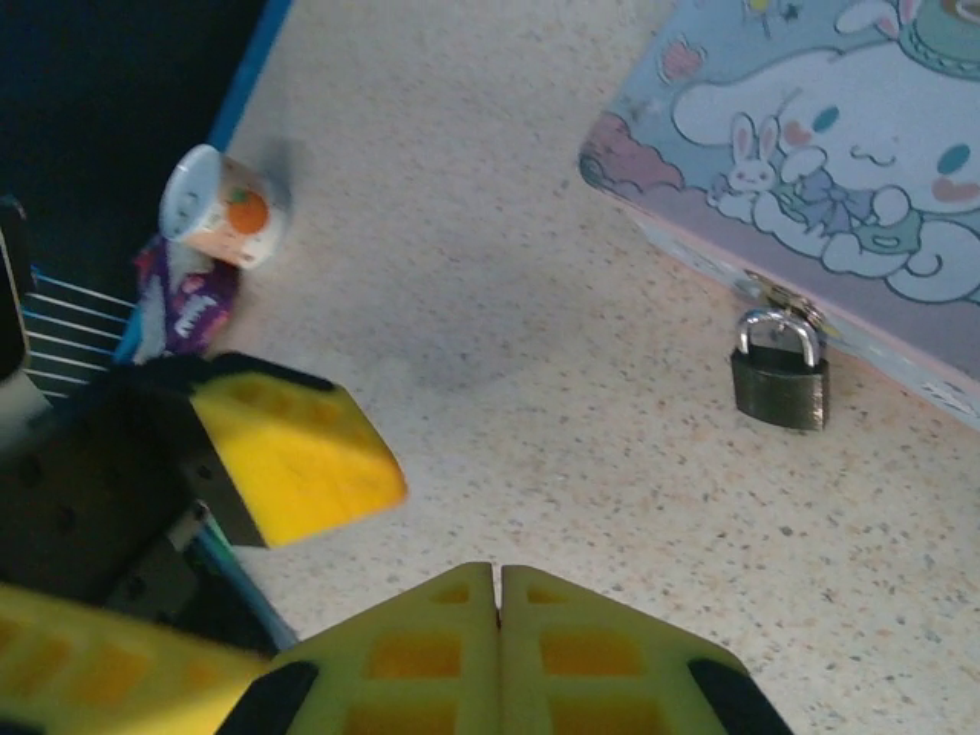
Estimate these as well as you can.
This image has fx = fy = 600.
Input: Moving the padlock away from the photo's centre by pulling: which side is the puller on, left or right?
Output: right
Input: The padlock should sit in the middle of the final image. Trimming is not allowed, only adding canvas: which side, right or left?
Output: right
